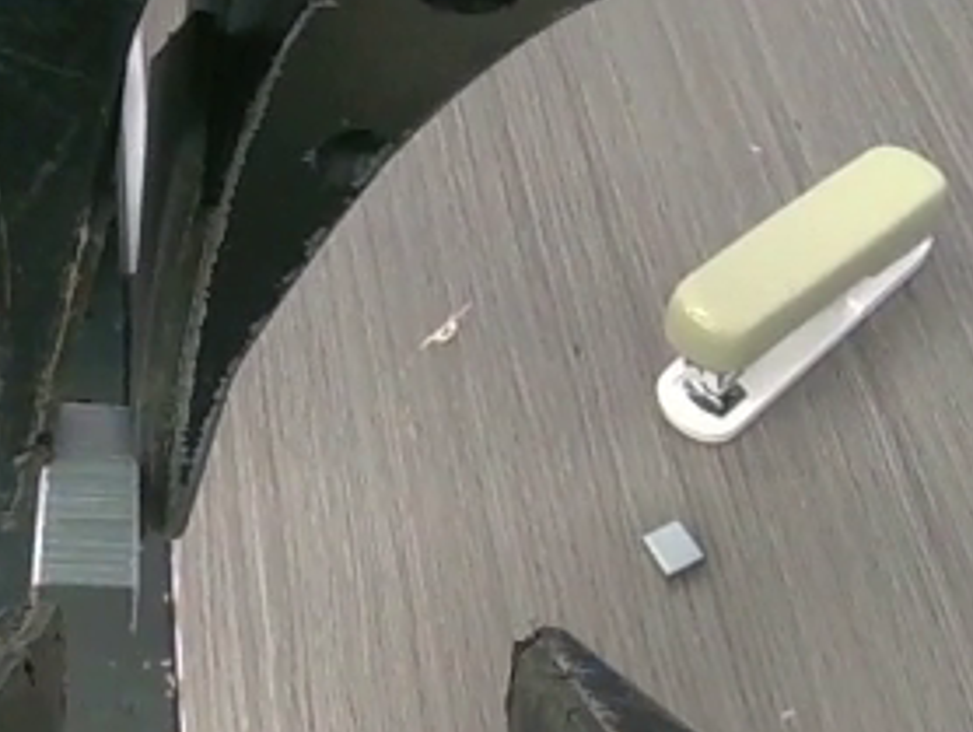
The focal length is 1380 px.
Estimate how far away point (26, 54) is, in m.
0.119
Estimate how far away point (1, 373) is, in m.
0.164
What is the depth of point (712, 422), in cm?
41.7
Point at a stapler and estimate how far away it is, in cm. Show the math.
Location: (771, 306)
Edges: (661, 402), (926, 163)
Size in the image = √((926 - 661)² + (402 - 163)²) = 357 px
Physical size ≈ 10.5 cm
Distance = focal length · physical size / size in the image = 1380 · 10.5 / 357 = 40.6 cm
